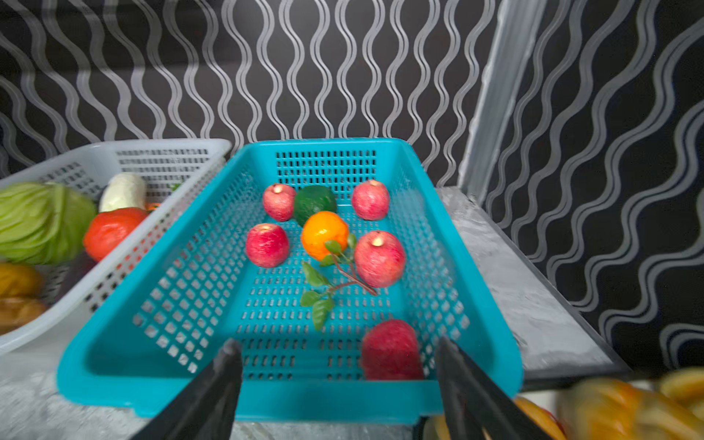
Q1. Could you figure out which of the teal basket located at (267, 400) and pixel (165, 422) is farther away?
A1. the teal basket located at (267, 400)

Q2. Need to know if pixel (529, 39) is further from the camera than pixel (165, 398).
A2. yes

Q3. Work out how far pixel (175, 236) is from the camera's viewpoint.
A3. 223 mm

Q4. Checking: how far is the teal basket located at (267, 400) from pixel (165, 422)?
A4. 73 mm

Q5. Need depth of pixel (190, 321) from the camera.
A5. 222 mm

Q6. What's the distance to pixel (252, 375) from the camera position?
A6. 228 mm

